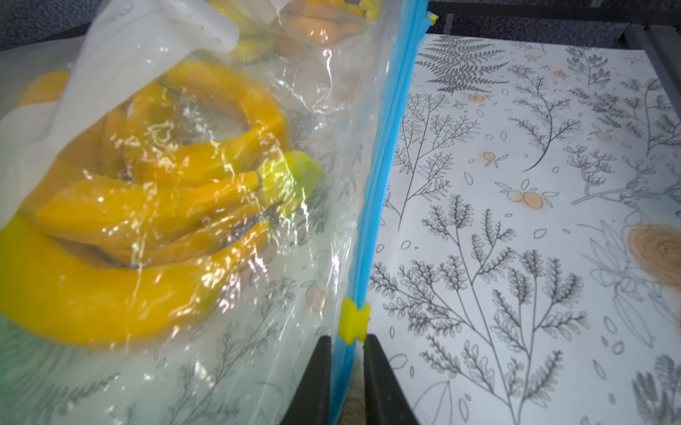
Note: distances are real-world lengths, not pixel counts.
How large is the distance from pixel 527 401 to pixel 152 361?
164 millimetres

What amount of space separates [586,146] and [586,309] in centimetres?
12.4

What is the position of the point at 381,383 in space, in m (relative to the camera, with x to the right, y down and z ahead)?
(0.011, 0.047, 0.069)

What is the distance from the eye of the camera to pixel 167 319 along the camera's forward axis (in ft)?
0.38

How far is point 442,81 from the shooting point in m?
0.25

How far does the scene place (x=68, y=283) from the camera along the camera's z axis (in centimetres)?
10.5

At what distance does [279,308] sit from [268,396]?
3.4 cm

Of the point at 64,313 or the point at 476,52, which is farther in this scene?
the point at 476,52

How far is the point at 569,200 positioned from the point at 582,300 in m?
0.06

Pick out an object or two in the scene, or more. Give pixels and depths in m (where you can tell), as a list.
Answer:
- slider (355,321)
- zip strip (383,147)
- zip-top bag (324,239): 0.145 m

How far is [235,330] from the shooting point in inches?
4.65

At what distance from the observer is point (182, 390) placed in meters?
0.10

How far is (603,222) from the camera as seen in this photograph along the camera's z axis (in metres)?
0.14

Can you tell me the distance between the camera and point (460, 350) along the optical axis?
106 mm

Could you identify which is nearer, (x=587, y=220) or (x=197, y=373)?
(x=197, y=373)

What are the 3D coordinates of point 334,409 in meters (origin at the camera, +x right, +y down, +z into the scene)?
(-0.004, 0.075, 0.096)

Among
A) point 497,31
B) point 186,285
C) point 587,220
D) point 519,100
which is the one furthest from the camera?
point 497,31

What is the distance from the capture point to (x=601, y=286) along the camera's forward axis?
11.7 cm
